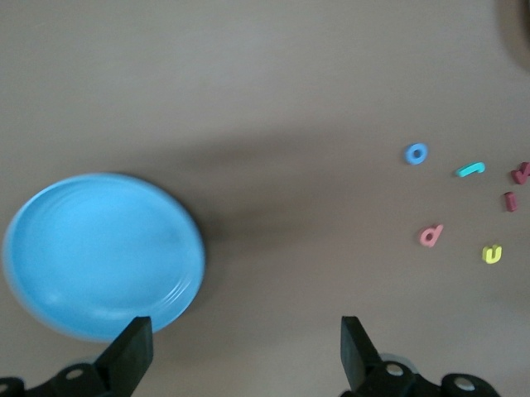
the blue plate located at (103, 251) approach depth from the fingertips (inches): 8
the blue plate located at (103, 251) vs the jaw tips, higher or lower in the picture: higher
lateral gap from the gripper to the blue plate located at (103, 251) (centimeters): left by 17
